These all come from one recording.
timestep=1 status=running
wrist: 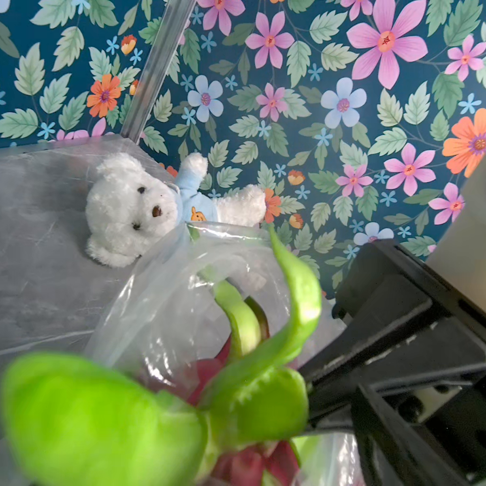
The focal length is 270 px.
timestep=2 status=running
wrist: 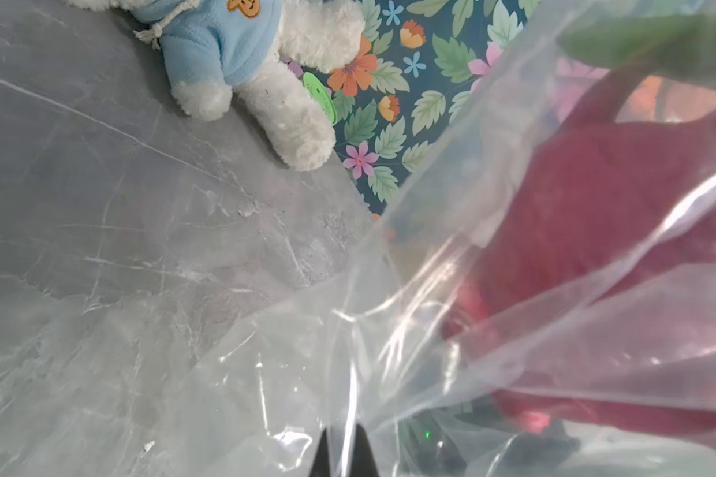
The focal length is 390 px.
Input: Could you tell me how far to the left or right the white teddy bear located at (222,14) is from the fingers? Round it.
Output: It comes to 11 centimetres to the left.
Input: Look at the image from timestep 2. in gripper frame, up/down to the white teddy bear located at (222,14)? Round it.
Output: Move 9 centimetres up.
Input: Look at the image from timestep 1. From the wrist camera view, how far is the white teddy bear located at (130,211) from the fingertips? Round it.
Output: approx 32 centimetres
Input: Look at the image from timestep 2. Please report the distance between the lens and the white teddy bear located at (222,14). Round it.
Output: 32 centimetres.
